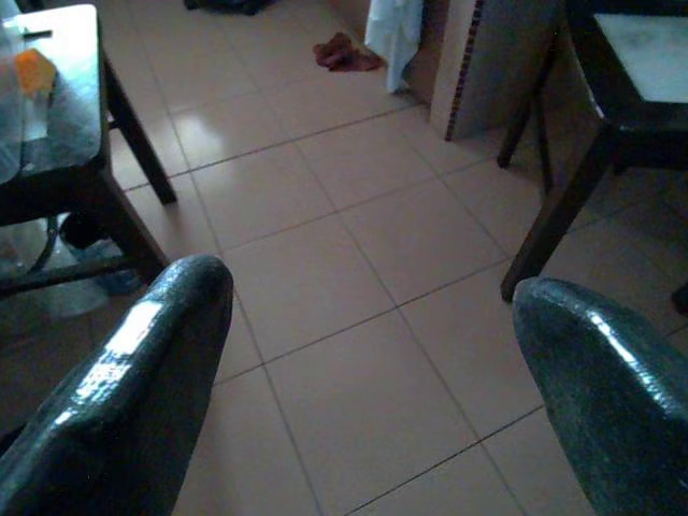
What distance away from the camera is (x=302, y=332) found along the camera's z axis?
2.754 ft

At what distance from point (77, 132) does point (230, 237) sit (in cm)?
46.4

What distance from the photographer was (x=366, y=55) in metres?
1.376

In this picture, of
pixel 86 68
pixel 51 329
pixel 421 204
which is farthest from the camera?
pixel 421 204

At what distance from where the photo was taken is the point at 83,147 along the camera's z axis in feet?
1.631

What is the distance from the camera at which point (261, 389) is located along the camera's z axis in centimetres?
78.0

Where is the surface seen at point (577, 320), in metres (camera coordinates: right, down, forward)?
(0.041, 0.012, 0.078)

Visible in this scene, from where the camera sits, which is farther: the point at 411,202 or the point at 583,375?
the point at 411,202

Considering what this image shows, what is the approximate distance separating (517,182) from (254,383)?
75.2 centimetres

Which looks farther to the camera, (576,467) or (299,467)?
(299,467)

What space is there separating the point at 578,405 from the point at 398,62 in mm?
1209

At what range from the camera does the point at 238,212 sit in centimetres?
100.2

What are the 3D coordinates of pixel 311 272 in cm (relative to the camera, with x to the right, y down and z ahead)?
(-7.5, 3.8, 91.2)

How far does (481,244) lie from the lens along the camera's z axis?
950 millimetres

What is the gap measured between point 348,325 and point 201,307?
779 millimetres

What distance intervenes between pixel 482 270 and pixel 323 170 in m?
0.446

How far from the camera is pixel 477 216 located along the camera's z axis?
0.993m

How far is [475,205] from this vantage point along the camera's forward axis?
3.322 feet

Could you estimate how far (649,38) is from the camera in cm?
64.2

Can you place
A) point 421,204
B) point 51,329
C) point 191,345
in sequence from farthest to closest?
point 421,204
point 51,329
point 191,345

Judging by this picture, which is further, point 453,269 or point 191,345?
point 453,269

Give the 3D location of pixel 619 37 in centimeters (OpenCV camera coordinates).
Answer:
(39.8, -31.7, 64.6)

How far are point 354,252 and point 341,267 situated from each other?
0.047 meters
